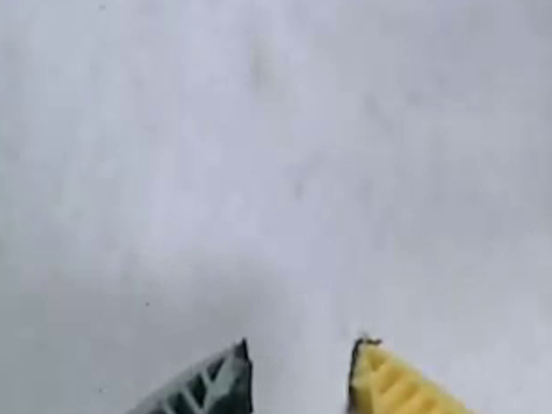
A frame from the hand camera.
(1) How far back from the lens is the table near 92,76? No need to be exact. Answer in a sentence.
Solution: I'd say 19 centimetres.
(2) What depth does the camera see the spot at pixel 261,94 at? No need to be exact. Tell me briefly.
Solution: Somewhere near 18 centimetres.
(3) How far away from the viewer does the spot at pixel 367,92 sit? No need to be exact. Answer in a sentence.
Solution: The depth is 18 centimetres.
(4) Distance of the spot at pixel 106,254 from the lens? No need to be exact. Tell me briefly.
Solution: Around 18 centimetres.
